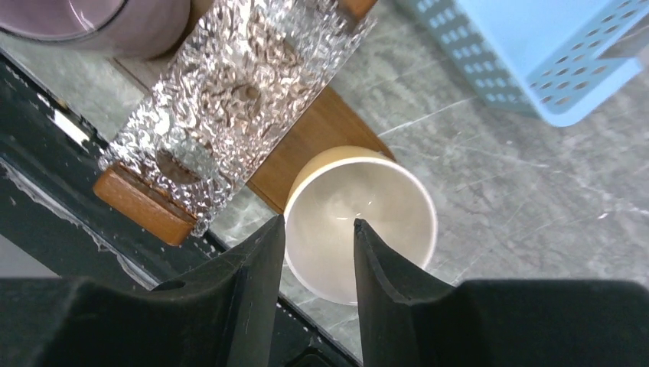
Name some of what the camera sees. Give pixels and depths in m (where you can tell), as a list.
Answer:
- glass holder (229, 84)
- cream cup (383, 222): 0.229 m
- tray (329, 138): 0.260 m

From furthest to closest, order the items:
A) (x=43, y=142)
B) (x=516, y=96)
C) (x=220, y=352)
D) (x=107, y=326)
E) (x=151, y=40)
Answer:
(x=43, y=142) → (x=516, y=96) → (x=151, y=40) → (x=220, y=352) → (x=107, y=326)

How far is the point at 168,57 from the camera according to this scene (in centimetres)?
24.0

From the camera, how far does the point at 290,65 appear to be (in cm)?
19.0

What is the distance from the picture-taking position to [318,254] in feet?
0.66

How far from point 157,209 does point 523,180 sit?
306 millimetres

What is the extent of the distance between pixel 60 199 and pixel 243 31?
0.750ft

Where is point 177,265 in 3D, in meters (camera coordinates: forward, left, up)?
(0.304, 0.140, -0.077)

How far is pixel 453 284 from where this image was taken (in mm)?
331

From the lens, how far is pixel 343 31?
184 millimetres

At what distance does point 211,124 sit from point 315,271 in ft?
0.34

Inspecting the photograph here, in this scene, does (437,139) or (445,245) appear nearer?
(437,139)

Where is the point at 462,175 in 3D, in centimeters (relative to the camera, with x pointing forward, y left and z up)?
(30.4, -12.1, 0.6)

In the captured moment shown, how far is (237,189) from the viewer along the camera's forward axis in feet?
0.67

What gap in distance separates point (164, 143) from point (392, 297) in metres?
0.18

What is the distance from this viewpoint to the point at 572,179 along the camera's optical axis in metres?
0.31

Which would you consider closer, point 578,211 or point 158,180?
point 158,180

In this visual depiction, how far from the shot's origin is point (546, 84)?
0.821 ft
